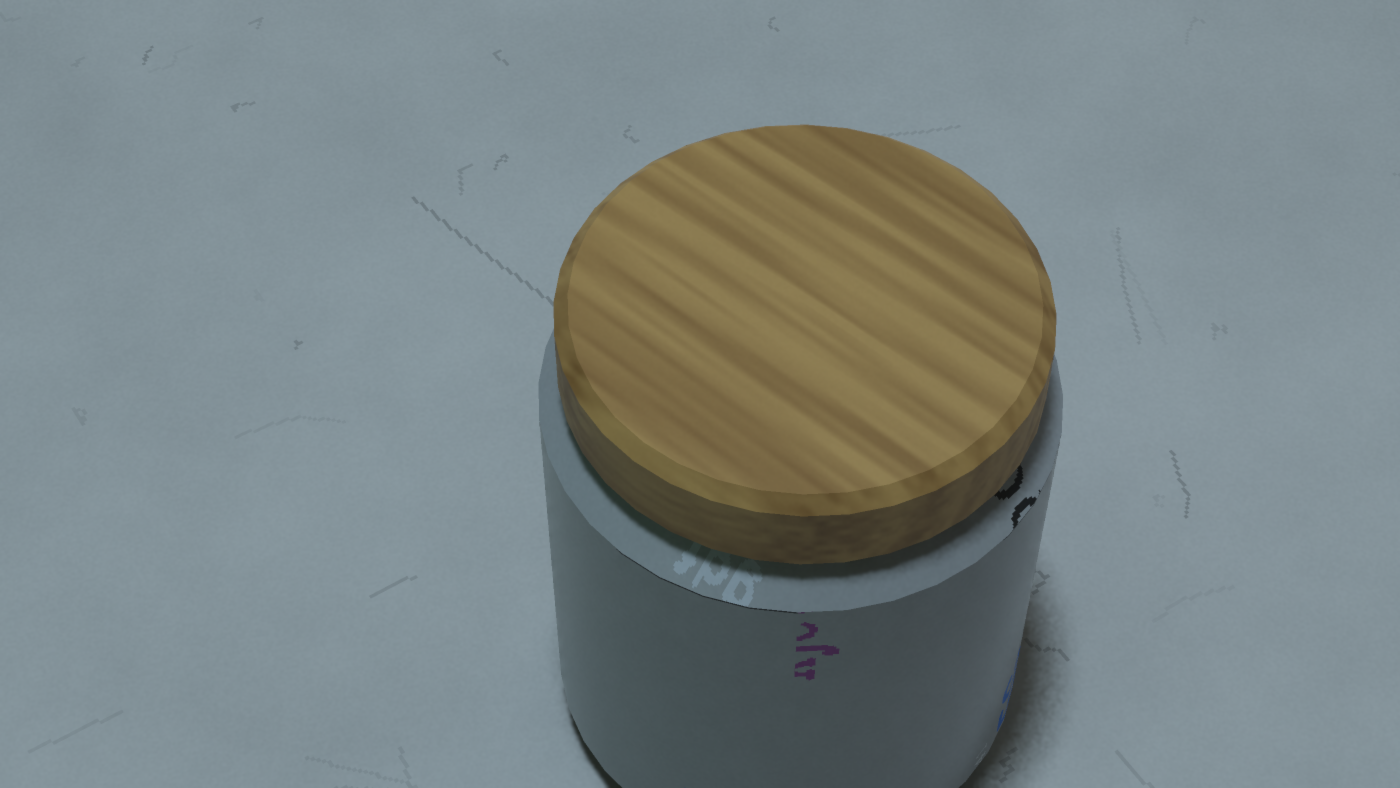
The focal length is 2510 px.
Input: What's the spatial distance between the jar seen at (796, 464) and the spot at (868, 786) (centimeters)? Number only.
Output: 7.2
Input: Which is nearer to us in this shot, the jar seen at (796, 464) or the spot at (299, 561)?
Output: jar seen at (796, 464)
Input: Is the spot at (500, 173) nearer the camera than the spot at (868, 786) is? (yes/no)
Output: No
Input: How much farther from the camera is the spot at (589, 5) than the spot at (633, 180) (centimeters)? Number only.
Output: 15.6
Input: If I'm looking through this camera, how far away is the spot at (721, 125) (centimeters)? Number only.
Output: 48.5
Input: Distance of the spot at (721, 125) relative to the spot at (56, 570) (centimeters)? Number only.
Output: 15.2
